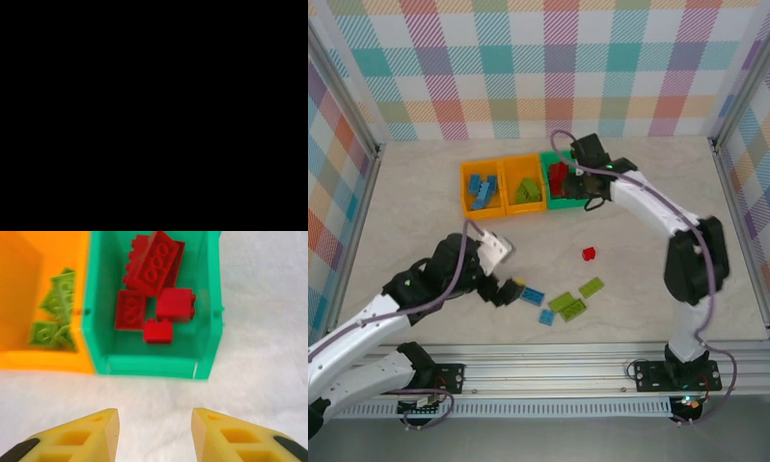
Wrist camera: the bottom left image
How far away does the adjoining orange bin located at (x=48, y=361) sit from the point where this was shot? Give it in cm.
20.7cm

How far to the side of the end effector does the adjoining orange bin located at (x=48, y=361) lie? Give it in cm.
left 11.5cm

